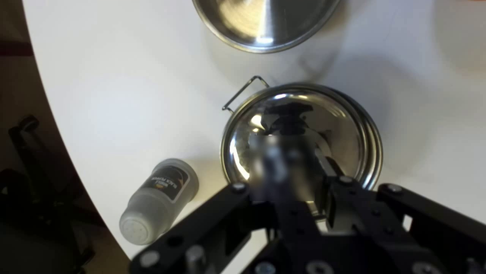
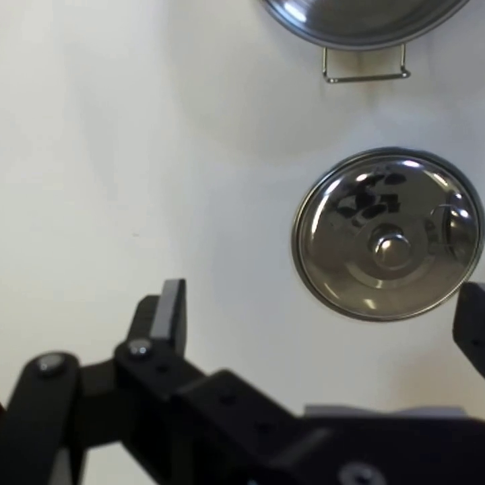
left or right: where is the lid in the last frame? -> Right.
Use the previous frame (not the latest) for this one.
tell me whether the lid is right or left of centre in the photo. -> Right.
